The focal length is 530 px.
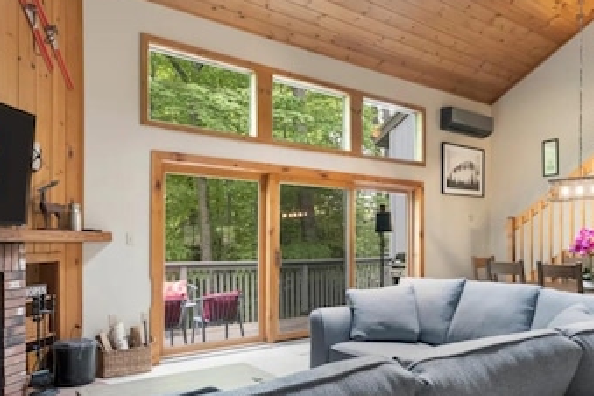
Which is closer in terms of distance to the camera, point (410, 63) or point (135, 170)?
point (135, 170)

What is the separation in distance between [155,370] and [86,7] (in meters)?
2.89

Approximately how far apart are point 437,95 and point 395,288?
3.87 m

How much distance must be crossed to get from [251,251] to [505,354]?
4253 millimetres

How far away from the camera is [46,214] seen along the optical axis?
12.9 ft

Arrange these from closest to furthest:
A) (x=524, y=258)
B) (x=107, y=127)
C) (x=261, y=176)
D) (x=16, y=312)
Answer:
1. (x=16, y=312)
2. (x=107, y=127)
3. (x=261, y=176)
4. (x=524, y=258)

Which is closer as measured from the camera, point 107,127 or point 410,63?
point 107,127

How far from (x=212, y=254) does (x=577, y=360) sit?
165 inches

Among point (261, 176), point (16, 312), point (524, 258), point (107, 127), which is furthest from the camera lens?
point (524, 258)

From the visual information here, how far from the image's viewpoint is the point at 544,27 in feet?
20.4

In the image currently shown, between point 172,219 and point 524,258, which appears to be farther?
point 524,258

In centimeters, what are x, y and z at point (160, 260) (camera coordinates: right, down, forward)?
(-113, 54, 464)

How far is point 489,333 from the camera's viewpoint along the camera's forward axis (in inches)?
119

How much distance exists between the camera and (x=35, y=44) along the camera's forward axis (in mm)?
3927

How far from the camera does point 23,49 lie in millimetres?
3813

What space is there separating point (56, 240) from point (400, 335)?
237cm

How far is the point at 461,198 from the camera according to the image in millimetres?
6871

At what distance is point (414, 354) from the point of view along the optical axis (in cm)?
114

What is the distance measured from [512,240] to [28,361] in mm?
5247

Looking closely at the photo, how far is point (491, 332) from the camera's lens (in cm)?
303

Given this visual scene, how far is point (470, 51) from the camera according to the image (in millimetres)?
6245

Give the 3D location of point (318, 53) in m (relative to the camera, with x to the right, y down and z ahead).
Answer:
(0.26, -1.50, 5.69)

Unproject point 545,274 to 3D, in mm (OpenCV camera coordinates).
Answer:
(2061, 629, 4075)
